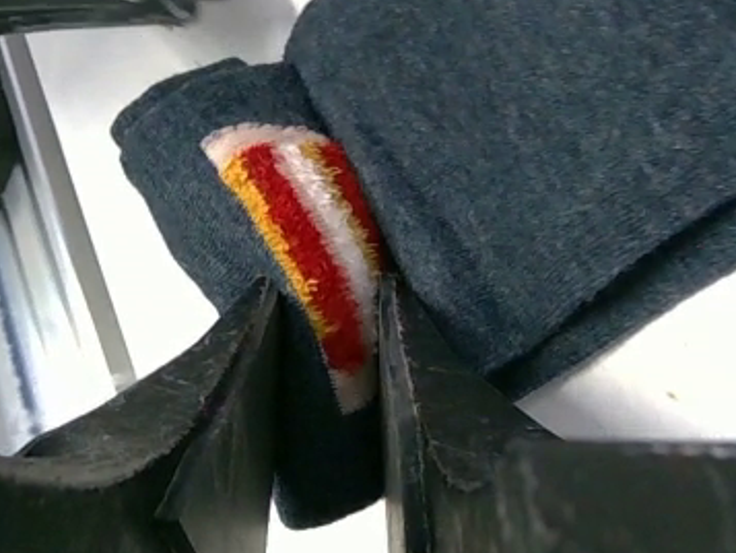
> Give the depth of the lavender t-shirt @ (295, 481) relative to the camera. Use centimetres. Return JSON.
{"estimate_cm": null}
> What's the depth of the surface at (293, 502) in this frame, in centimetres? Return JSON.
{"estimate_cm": 13.9}
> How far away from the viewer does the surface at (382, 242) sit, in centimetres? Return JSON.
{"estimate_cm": 14.1}
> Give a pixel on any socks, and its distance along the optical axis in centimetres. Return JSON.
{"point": [636, 15], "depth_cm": 10.4}
